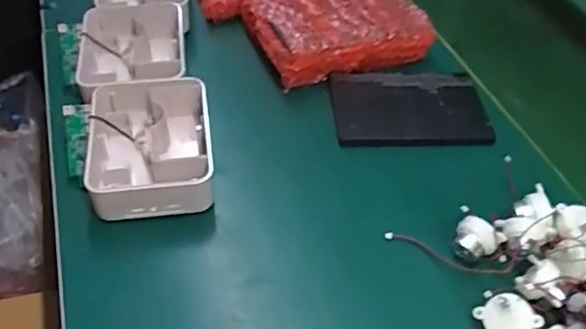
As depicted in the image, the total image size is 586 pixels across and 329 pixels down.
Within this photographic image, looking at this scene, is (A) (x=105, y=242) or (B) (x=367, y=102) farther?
(B) (x=367, y=102)

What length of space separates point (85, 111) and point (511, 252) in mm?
364

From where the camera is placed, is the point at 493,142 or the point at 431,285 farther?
the point at 493,142

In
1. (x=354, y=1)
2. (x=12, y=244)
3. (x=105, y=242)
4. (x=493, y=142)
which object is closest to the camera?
(x=105, y=242)

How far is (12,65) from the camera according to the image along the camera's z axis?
1048 mm

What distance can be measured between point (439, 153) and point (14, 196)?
2.371 feet

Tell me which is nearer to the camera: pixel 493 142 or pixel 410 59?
pixel 493 142

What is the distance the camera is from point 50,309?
0.764m

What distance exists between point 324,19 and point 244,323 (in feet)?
1.062

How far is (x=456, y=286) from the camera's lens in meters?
0.434

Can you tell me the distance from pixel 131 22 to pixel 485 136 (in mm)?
378

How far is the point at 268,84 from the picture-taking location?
58.7cm

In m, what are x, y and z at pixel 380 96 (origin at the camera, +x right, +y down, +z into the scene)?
(0.086, -0.067, 0.557)

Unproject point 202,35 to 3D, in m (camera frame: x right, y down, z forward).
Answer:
(-0.103, -0.146, 0.646)

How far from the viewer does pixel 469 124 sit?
1.769ft

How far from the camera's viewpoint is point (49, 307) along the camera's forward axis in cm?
77.0

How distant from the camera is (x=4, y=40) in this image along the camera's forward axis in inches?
39.38

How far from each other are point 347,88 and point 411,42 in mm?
90

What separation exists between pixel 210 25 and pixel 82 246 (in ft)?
0.959

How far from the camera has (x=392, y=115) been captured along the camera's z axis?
540 millimetres

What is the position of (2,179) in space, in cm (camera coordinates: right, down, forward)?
(-49.2, 2.5, 95.9)

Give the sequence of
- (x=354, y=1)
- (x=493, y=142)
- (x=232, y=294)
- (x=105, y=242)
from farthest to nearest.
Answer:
1. (x=354, y=1)
2. (x=493, y=142)
3. (x=105, y=242)
4. (x=232, y=294)

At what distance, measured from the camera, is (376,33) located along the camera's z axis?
0.581 m
